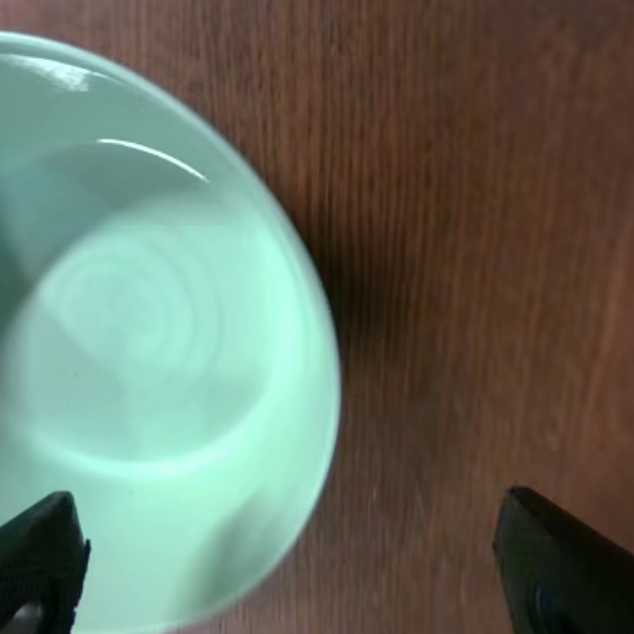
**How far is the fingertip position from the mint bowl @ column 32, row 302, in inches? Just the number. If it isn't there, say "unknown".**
3.6

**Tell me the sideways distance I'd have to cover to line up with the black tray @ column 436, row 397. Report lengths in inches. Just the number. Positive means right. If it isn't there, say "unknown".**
unknown

